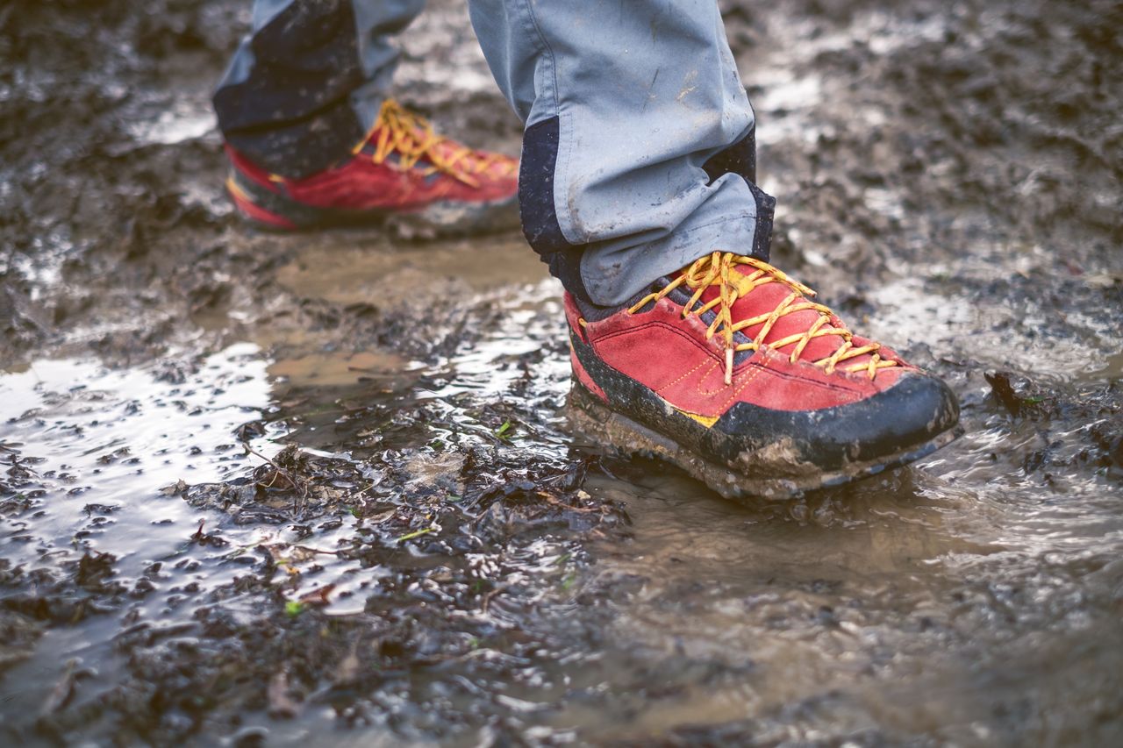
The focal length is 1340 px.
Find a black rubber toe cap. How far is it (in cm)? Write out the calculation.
Location: (845, 423)
Edges: (710, 444), (957, 410)
Size in the image = √((957 − 710)² + (444 − 410)²) = 249 px
Actual size ≈ 16.0 cm
Distance = focal length × actual size / size in the image = 1340 × 16.0 / 249 = 86.1 cm
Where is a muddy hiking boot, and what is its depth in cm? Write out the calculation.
Location: (750, 383)
Edges: (572, 346), (955, 423)
Size in the image = √((955 − 572)² + (423 − 346)²) = 391 px
Actual size ≈ 26.6 cm
Distance = focal length × actual size / size in the image = 1340 × 26.6 / 391 = 91.2 cm
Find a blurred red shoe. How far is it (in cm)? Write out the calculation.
Location: (388, 184)
Edges: (228, 188), (516, 180)
Size in the image = √((516 − 228)² + (188 − 180)²) = 288 px
Actual size ≈ 30.0 cm
Distance = focal length × actual size / size in the image = 1340 × 30.0 / 288 = 139.6 cm
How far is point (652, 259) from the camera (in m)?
0.945
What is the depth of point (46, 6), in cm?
189.4
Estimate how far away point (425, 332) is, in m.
1.206
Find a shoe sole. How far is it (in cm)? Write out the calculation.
Location: (709, 472)
Edges: (570, 428), (951, 441)
Size in the image = √((951 − 570)² + (441 − 428)²) = 381 px
Actual size ≈ 26.8 cm
Distance = focal length × actual size / size in the image = 1340 × 26.8 / 381 = 94.3 cm
